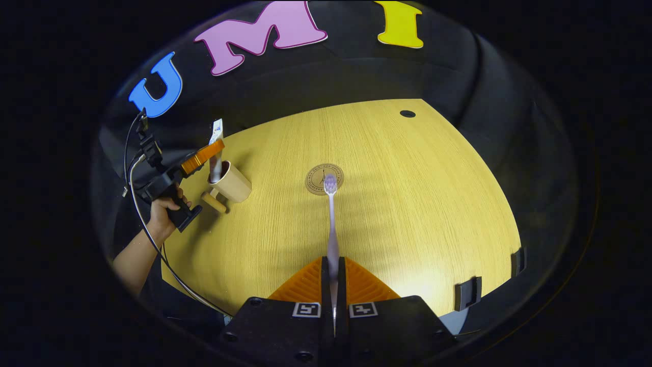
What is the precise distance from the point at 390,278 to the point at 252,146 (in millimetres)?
611

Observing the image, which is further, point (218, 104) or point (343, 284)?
point (218, 104)

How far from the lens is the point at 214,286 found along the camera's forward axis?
0.260 m

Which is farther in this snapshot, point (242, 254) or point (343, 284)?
point (242, 254)

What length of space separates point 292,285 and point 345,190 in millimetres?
277

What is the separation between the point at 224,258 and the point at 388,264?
36.2 cm

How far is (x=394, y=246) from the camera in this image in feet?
0.844

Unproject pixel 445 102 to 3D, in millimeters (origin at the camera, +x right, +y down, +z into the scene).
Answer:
(488, -401, 451)

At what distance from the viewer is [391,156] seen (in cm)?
37.8

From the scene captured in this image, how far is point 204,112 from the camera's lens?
430 mm

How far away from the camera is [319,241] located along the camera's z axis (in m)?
0.295

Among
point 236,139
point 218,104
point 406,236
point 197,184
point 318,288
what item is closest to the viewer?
point 318,288

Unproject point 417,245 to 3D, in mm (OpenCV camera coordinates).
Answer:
(163, 116, 245)

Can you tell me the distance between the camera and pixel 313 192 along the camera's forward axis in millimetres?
365

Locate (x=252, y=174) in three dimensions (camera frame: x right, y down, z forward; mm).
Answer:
(-225, -49, 456)

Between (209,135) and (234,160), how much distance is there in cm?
26.6

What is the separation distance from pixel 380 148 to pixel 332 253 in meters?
0.354

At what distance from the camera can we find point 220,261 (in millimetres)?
301

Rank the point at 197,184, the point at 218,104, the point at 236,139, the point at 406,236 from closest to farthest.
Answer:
the point at 406,236 → the point at 218,104 → the point at 197,184 → the point at 236,139

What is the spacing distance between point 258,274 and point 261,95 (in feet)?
1.980

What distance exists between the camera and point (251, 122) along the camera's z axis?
0.579 m

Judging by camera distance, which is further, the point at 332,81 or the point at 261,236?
the point at 332,81

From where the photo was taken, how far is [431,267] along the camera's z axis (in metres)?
0.212
